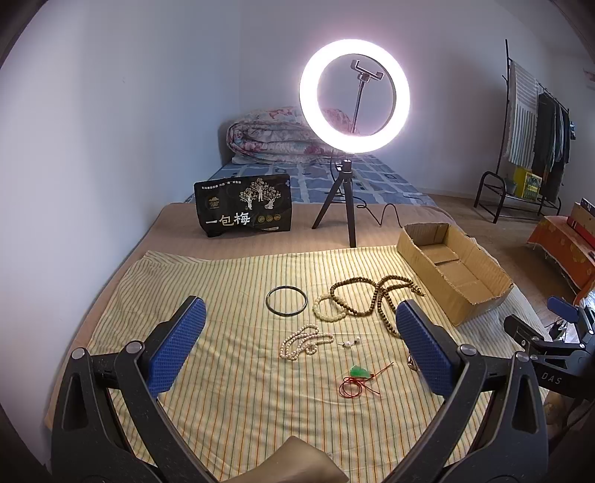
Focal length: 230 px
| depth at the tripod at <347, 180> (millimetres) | 509 |
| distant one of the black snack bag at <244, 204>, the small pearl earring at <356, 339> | black snack bag |
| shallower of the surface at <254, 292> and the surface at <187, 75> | surface at <254, 292> |
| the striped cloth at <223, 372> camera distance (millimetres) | 260 |
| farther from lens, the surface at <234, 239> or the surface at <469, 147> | surface at <469, 147> |
